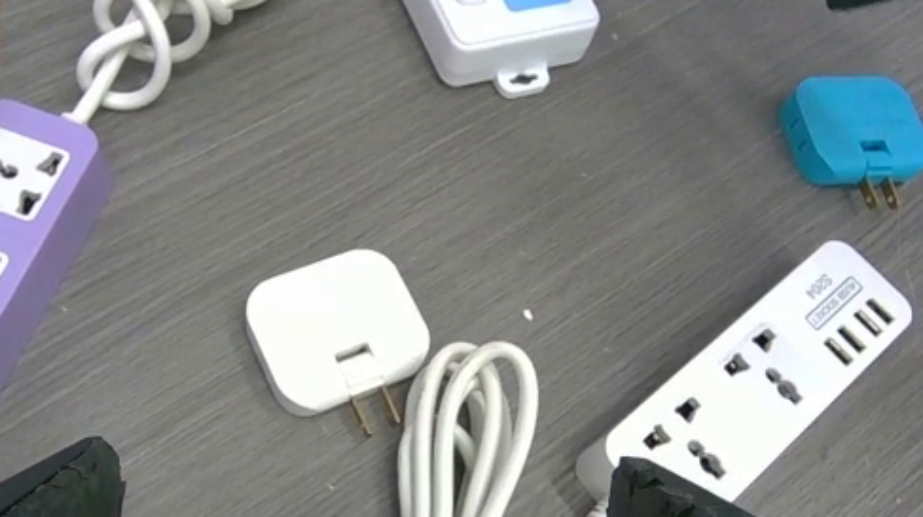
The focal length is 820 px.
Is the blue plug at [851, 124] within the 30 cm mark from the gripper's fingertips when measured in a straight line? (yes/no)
no
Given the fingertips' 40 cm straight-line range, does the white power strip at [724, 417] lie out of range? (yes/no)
no
